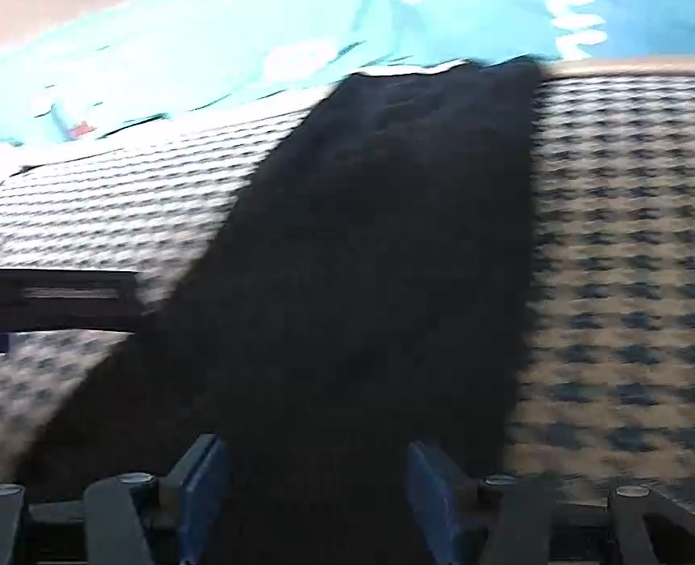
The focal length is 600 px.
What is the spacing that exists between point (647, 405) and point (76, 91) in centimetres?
80.2

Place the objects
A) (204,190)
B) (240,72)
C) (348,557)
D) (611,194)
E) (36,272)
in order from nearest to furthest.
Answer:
(348,557) < (36,272) < (611,194) < (204,190) < (240,72)

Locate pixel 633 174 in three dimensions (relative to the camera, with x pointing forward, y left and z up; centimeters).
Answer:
(33.2, -17.3, 6.6)

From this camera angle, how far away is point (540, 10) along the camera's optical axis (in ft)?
1.632

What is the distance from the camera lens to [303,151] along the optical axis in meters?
0.419

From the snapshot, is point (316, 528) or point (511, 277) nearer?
point (316, 528)

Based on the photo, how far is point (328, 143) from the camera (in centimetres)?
42.8

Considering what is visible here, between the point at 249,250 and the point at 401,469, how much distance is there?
0.606 ft

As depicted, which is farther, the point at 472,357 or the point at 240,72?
the point at 240,72

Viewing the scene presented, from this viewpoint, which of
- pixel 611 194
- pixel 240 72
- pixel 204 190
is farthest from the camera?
pixel 240 72

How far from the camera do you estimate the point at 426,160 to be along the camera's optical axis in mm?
370

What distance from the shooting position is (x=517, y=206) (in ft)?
1.036

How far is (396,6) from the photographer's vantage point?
54.8cm

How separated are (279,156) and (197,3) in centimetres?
35.0

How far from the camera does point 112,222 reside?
1.662 feet

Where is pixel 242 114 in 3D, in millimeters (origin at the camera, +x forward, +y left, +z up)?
(637, 113, 184)

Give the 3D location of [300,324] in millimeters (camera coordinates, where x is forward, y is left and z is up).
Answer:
(286, 22, -20)

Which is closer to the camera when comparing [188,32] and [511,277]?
[511,277]

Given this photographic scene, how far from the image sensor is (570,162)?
0.361 metres

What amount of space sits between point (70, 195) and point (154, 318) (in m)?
0.360

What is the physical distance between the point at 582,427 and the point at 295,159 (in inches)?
11.01

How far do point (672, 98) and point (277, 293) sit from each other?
331 mm

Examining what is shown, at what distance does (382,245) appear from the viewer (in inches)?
12.55
